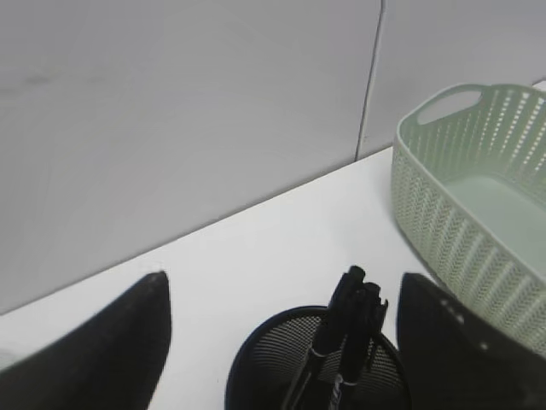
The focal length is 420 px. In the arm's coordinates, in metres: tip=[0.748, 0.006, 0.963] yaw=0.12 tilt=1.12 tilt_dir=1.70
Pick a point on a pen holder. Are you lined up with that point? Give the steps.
Pen holder: pixel (268, 360)
Where the gripper would land if lowered straight down: (281, 405)
Offset right in the image ≈ -0.006 m
Offset up in the image ≈ 0.018 m
Image right, in the arm's axes = (cos(yaw), sin(yaw)) = (cos(0.12), sin(0.12)) = (0.993, 0.120)
Image up, in the arm's axes = (-sin(yaw), cos(yaw)) = (-0.120, 0.993)
Move = offset right · image right + offset up · image up = -0.006 · (0.993, 0.120) + 0.018 · (-0.120, 0.993) = (-0.008, 0.017) m
Target = tip + move = (0.748, 0.006) + (-0.008, 0.017) = (0.740, 0.023) m
Length of the move = √((-0.008)² + 0.017²) = 0.019 m
Lined up (within 0.02 m)? 0.019 < 0.02, so yes
